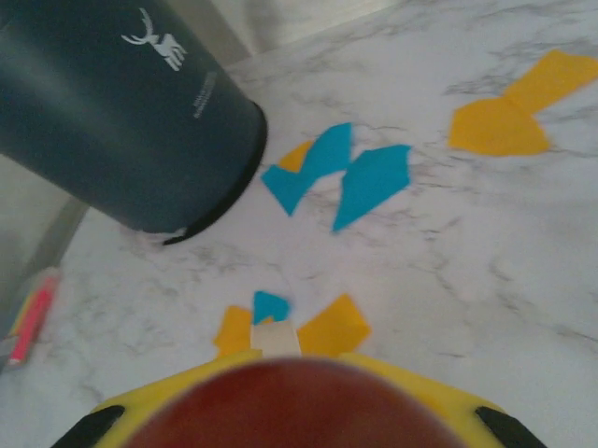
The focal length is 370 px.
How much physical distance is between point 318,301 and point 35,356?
16.12 inches

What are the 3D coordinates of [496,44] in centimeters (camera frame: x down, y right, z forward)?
(-17.1, 18.5, 34.0)

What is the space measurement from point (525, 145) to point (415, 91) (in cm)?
12.5

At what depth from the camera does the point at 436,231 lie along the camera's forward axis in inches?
11.12

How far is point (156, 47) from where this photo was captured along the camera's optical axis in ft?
1.044

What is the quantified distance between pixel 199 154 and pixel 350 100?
17.4cm

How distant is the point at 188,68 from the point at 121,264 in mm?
267

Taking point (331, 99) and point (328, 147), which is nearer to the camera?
point (328, 147)

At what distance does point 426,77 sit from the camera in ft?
1.197

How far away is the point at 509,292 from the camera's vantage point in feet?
0.778

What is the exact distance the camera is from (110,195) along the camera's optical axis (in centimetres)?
36.2

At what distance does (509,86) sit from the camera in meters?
0.311

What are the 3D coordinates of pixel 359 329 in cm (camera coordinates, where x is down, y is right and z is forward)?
(7.7, 4.5, 27.6)

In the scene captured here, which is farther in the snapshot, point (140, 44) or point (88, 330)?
point (88, 330)

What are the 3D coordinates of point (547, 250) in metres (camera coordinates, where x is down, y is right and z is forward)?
(0.015, 0.162, 0.238)

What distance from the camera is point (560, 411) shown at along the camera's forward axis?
19.8 centimetres

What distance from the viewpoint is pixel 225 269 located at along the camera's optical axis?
0.375 m

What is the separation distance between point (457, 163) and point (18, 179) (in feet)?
2.149

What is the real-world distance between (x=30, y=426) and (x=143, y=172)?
0.322 m

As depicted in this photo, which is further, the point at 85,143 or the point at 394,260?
the point at 85,143

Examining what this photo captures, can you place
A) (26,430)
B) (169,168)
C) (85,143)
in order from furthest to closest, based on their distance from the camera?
(26,430) → (169,168) → (85,143)

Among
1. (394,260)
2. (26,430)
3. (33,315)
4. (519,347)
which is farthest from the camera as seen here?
(33,315)

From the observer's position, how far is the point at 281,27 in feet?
1.677
